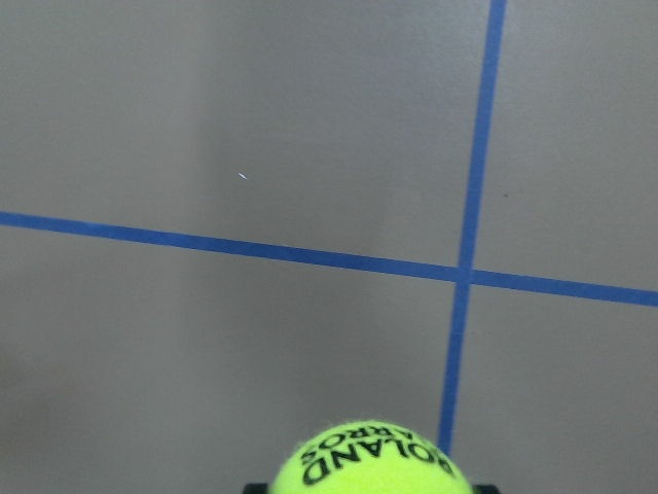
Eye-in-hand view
Quick one: depth of pixel (569, 375)? Answer: 0.342 metres
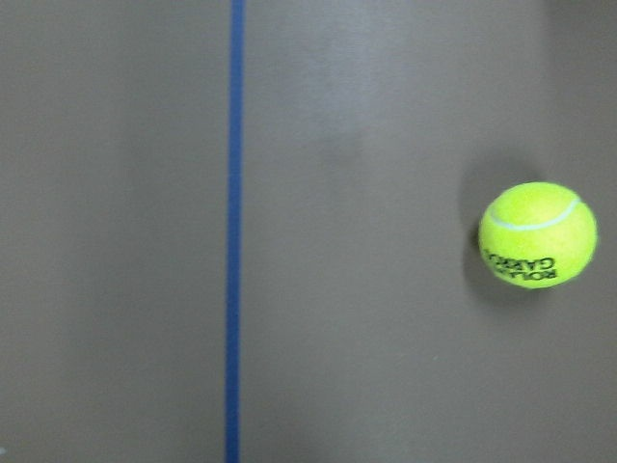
Quick one: depth of pixel (557, 113)? Answer: 0.330 metres
